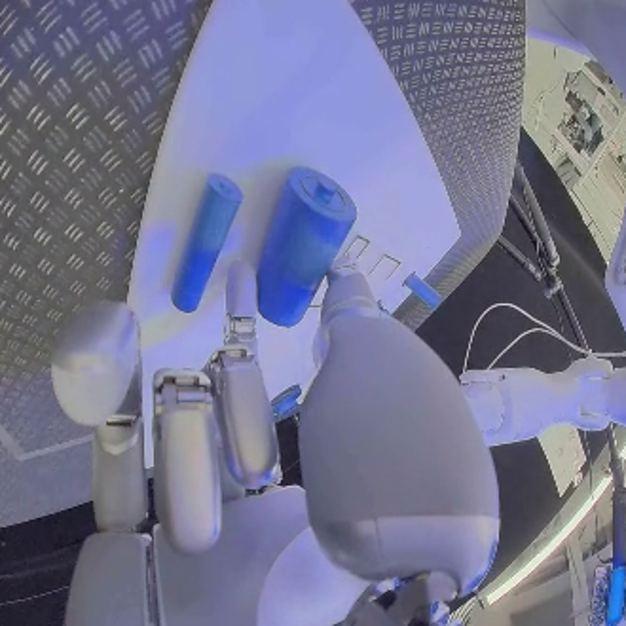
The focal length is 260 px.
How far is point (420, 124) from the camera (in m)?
0.12
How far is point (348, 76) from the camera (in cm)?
8.1
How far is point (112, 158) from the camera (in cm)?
6.5
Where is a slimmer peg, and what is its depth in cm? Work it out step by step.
Pixel: (203, 239)
Edges: (180, 308), (228, 179)
Size in pixels = √((228 - 180)² + (308 - 179)²) = 138 px
Real size ≈ 4.9 cm
Distance = focal length · real size / size in pixels = 260 · 4.9 / 138 = 9.2 cm
